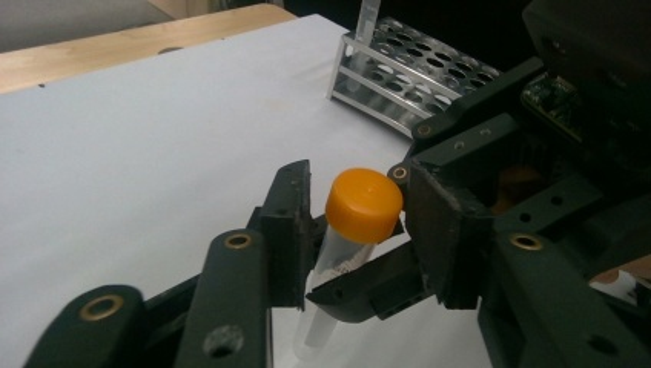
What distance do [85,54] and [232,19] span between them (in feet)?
0.718

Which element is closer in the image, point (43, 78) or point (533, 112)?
point (533, 112)

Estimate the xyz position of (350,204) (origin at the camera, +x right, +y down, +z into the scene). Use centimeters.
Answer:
(0.7, 0.6, 9.1)

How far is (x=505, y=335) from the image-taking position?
67mm

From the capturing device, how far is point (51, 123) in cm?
25.9

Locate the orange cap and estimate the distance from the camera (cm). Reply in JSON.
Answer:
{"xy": [366, 203], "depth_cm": 9.2}

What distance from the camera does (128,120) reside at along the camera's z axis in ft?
0.918

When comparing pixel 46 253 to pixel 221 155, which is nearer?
pixel 46 253

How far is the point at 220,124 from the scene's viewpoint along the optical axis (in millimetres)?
303

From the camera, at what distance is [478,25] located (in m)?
0.894

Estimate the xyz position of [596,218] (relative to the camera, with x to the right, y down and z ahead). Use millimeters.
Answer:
(76, 10, 92)

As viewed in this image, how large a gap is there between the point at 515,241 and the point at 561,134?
0.063 metres

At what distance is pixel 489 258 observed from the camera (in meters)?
0.072

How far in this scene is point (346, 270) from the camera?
10.9 centimetres

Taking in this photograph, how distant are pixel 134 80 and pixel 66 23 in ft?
5.937

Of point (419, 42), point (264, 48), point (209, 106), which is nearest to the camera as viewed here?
point (209, 106)

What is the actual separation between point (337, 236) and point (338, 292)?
0.067 ft

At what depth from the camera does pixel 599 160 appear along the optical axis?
0.099 m
